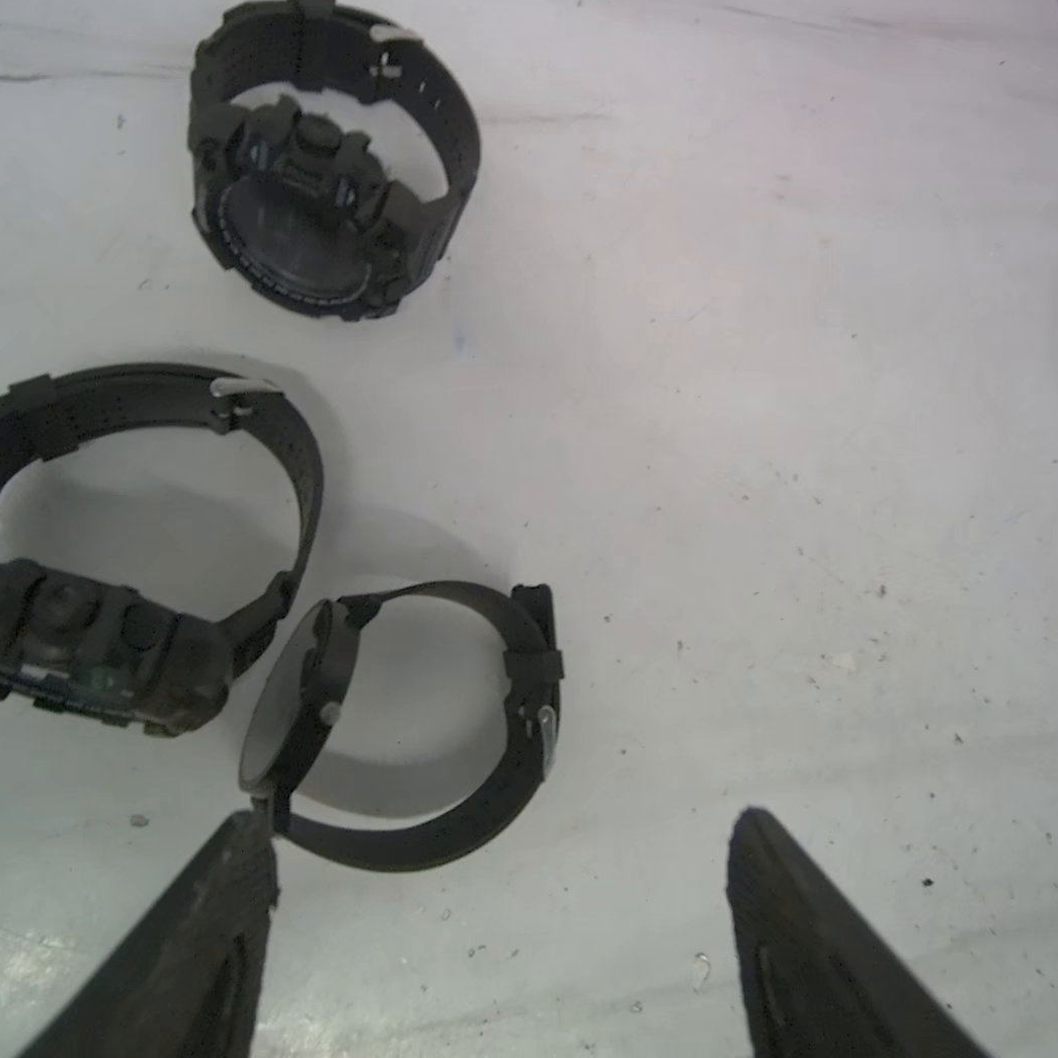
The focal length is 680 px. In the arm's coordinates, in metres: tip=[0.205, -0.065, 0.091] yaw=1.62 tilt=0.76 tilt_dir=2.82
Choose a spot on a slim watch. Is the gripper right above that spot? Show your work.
Slim watch: at (405, 715)
Going straight down, the gripper lands at: (380, 744)
Offset right in the picture: about 0.006 m
Offset up in the picture: about 0.006 m
Picture right, in the arm's axes = (cos(yaw), sin(yaw)) = (cos(1.62), sin(1.62)) = (-0.049, 0.999)
Picture up, in the arm's axes = (-sin(yaw), cos(yaw)) = (-0.999, -0.049)
Move = offset right * picture right + offset up * picture up = 0.006 * (-0.049, 0.999) + 0.006 * (-0.999, -0.049) = (-0.006, 0.006) m
Goal = tip + move = (0.205, -0.065) + (-0.006, 0.006) = (0.199, -0.059) m
Length of the move = sqrt((-0.006)^2 + 0.006^2) = 0.008 m
Lined up (within 0.02 m)? 0.008 < 0.02, so yes
